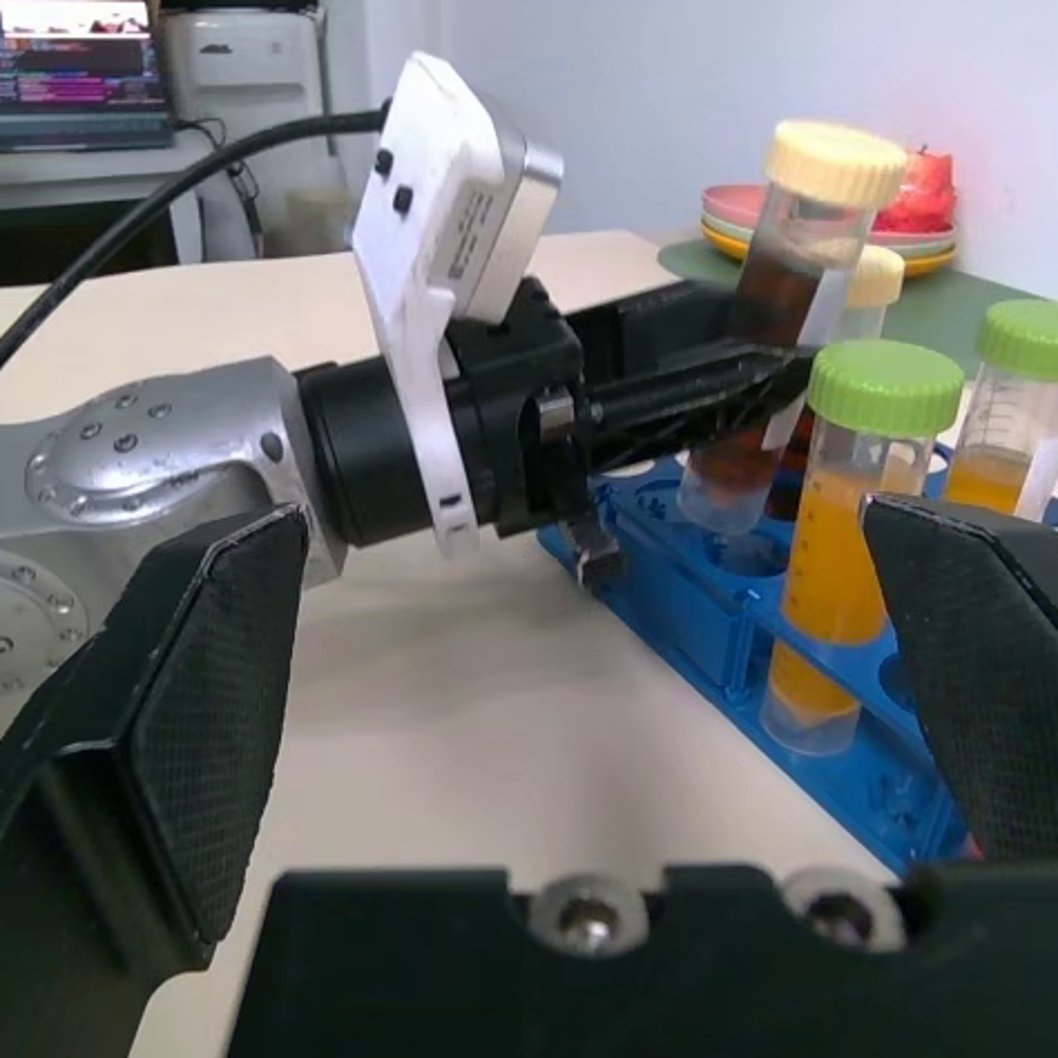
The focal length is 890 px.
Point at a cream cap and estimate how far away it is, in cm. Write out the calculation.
Pixel: (826, 164)
Edges: (770, 145), (899, 182)
Apparent size = sqrt((899 - 770)**2 + (182 - 145)**2) = 134 px
Real size ~ 3.2 cm
Depth = focal length * real size / apparent size = 890 * 3.2 / 134 = 21.3 cm
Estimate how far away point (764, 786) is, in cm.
25.0
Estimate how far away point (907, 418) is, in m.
0.189
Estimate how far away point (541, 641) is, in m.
0.304
